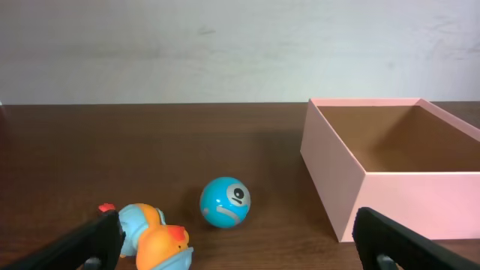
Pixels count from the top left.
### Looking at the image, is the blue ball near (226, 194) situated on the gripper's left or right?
left

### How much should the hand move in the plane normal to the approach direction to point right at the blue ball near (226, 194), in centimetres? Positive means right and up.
(-2, -10)

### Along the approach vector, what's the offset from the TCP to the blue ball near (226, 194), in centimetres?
14

